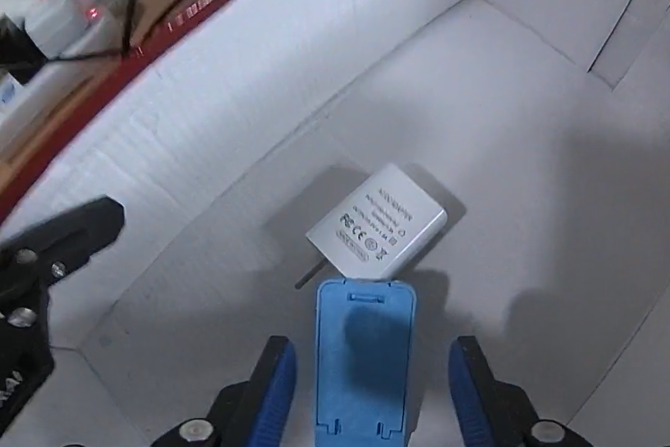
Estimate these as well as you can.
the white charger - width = 45 mm
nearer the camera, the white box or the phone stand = the phone stand
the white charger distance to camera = 165 mm
